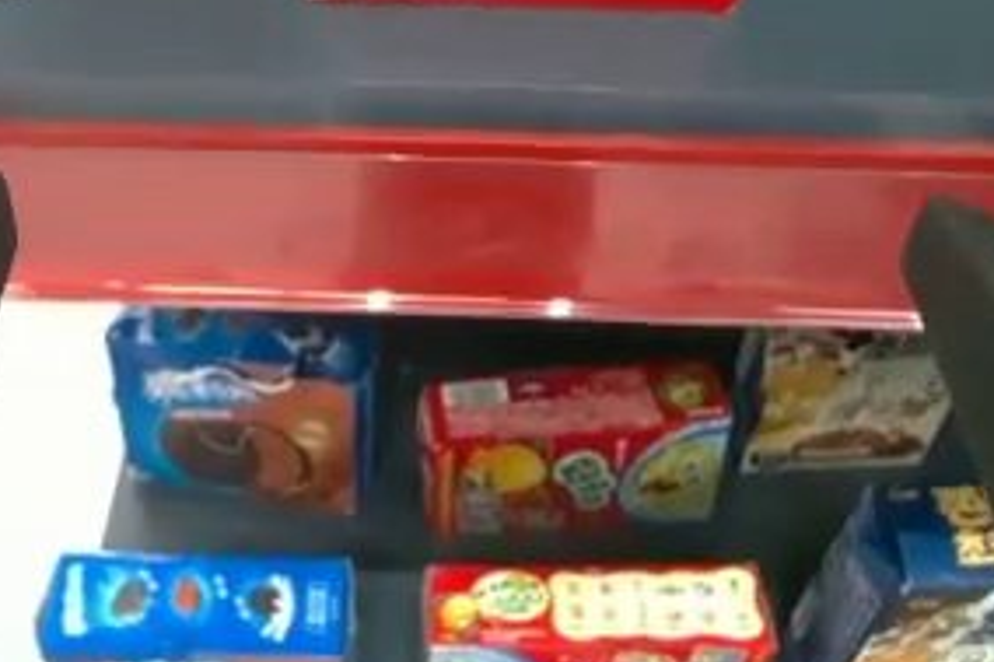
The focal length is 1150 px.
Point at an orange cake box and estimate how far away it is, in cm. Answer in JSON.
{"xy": [565, 642], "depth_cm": 49.9}
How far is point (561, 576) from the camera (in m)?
0.52
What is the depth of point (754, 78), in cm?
23.8
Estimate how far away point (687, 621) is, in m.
0.50
